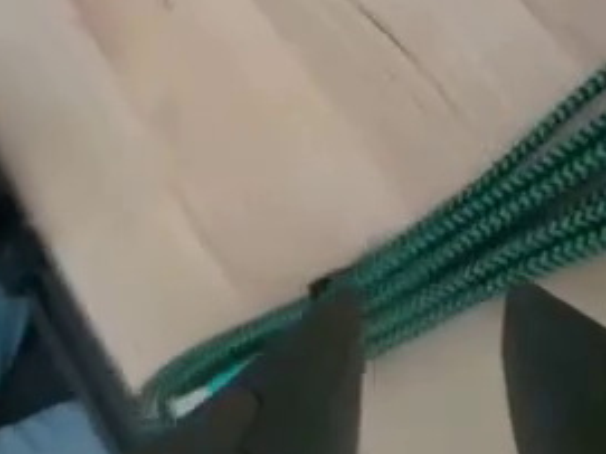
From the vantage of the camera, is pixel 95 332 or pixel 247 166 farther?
pixel 95 332

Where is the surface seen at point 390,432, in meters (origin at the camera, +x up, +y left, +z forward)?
(-0.047, -0.021, 0.169)

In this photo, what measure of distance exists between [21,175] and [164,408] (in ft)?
0.304

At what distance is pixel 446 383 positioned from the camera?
0.160 m

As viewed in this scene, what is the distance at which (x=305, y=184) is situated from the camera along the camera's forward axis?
0.174 meters

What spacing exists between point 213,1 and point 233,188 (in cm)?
4.8

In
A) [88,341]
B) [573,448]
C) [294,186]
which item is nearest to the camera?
[573,448]

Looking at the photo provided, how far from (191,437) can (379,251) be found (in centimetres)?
10.1

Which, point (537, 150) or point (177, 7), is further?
point (177, 7)

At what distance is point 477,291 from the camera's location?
14.3 cm

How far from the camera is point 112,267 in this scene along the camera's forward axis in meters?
0.213

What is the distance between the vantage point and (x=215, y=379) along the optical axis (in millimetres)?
175

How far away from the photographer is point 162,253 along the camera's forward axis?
0.202 meters

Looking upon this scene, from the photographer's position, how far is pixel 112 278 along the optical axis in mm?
213

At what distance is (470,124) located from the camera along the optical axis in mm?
150

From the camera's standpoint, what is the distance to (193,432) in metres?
0.065

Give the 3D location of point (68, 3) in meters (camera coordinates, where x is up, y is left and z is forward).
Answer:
(0.065, 0.067, 0.211)

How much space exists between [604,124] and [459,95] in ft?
0.107

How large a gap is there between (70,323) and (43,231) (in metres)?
0.029

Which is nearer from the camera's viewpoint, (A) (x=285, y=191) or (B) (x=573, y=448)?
(B) (x=573, y=448)

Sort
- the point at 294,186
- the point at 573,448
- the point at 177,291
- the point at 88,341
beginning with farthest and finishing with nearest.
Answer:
the point at 88,341, the point at 177,291, the point at 294,186, the point at 573,448

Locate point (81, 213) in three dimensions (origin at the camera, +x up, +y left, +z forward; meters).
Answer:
(0.004, 0.064, 0.217)
